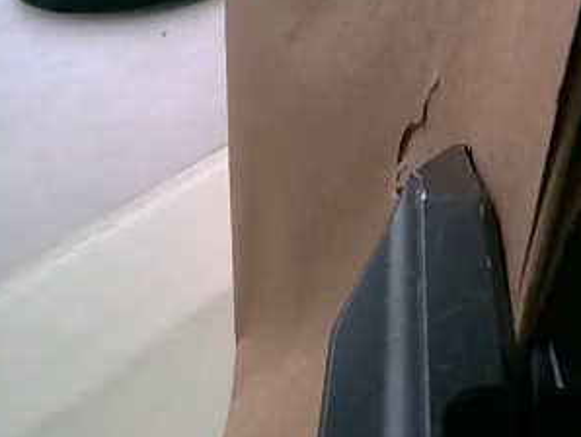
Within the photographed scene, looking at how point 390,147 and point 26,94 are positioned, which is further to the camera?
point 26,94

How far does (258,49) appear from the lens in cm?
15.2

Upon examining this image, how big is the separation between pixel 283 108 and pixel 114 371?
70 mm

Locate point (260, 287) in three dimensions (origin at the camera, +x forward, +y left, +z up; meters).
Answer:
(0.165, 0.006, -0.014)

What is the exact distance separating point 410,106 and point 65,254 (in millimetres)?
133

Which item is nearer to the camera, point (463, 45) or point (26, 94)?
point (463, 45)

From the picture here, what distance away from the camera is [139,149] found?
0.267 metres

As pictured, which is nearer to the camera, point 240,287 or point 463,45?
point 463,45

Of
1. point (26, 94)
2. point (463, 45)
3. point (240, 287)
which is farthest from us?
point (26, 94)

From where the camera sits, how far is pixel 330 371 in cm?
6.5

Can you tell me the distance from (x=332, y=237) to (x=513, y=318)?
0.248 feet

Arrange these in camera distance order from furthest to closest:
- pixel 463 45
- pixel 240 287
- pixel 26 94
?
pixel 26 94 > pixel 240 287 > pixel 463 45

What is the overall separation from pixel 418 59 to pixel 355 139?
20 millimetres

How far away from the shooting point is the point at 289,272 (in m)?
0.153

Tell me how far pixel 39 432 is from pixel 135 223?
73 mm

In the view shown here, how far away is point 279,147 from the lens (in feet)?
0.489

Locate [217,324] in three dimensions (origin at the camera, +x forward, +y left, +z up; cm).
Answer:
(17.2, 1.5, -2.2)

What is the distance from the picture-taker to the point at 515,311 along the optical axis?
0.210 feet

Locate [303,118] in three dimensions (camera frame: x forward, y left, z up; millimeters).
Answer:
(141, -2, 18)

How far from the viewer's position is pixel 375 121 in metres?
0.123

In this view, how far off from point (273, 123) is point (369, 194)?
3.2 centimetres

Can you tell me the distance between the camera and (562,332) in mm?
62

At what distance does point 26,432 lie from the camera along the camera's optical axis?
0.167m
